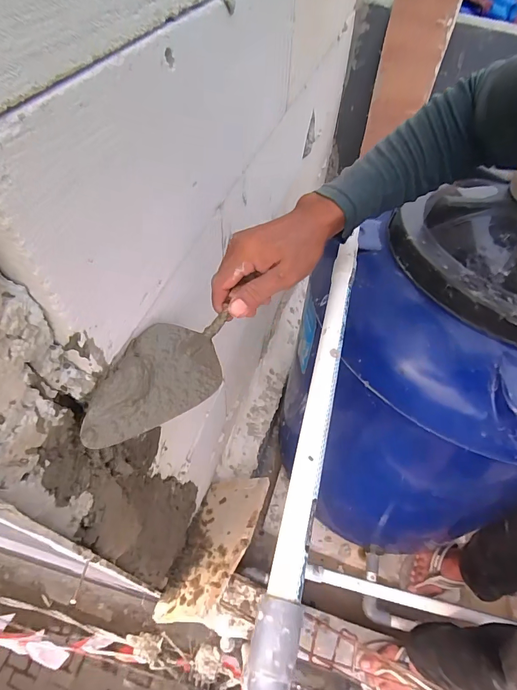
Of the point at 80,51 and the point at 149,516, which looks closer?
the point at 80,51

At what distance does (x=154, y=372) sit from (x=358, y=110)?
1.397 m

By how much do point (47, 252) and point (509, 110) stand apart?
387 millimetres

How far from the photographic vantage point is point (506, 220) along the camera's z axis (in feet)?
1.843

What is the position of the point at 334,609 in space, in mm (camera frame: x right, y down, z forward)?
(185, 639, 908)

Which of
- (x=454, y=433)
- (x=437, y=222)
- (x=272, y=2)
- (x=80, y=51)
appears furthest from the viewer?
(x=437, y=222)

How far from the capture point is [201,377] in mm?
370

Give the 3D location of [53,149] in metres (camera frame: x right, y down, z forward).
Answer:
(-0.117, -0.111, 0.213)

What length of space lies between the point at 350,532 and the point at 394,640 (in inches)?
9.77

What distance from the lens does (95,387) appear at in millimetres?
323

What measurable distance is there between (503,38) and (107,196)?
4.546ft

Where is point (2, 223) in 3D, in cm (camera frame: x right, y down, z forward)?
(-13.7, -6.5, 20.0)

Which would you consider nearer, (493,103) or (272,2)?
(493,103)

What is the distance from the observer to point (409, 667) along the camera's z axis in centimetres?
78.6

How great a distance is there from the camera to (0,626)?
1.228 meters

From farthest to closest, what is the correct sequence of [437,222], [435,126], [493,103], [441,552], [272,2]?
[441,552] > [437,222] > [272,2] > [435,126] > [493,103]

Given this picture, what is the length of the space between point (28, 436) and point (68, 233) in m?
0.156

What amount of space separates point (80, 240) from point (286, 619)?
0.303m

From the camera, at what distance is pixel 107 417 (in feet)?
0.990

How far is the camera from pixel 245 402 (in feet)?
3.809

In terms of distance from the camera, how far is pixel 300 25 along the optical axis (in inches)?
23.21

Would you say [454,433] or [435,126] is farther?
[454,433]

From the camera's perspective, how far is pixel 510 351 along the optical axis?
52.0cm
